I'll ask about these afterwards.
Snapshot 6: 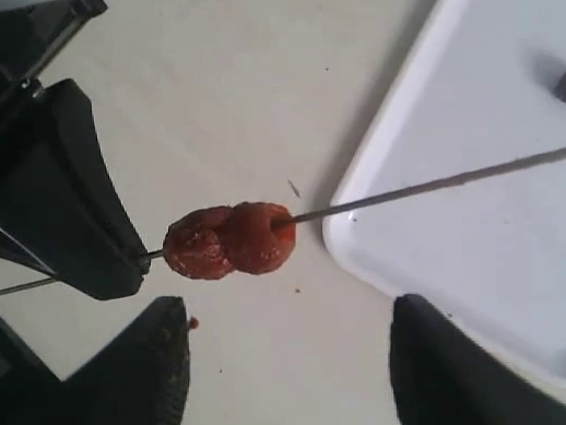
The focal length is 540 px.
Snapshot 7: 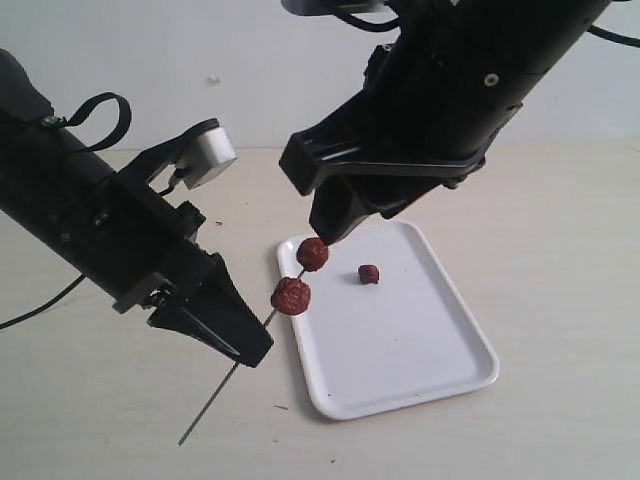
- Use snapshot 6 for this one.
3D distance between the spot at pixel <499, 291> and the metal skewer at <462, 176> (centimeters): 8
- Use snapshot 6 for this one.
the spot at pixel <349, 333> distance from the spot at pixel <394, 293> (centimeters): 4
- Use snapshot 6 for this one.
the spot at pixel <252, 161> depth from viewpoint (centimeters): 38
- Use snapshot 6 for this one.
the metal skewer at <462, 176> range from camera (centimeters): 36
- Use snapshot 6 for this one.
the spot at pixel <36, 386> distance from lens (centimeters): 41
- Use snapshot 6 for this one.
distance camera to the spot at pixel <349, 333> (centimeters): 37
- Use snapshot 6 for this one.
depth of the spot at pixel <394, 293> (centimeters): 36
